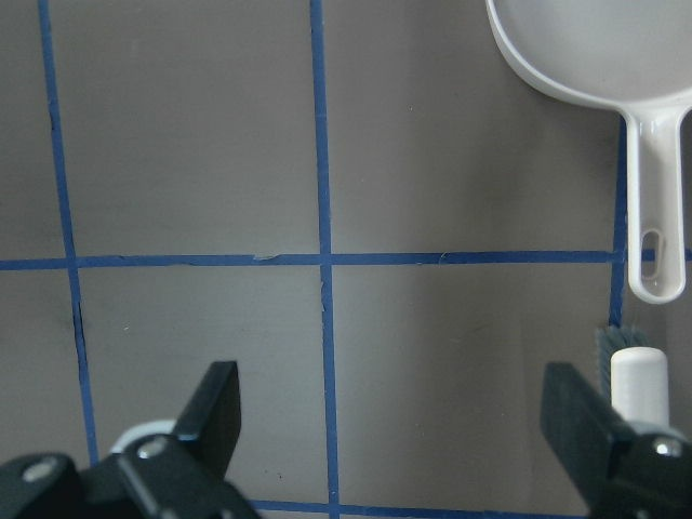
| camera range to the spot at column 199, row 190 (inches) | 17.0 |
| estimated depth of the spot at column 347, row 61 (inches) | 15.9 |
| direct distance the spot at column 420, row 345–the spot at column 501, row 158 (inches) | 6.6 |
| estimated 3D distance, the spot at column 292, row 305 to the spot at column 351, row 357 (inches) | 2.7 |
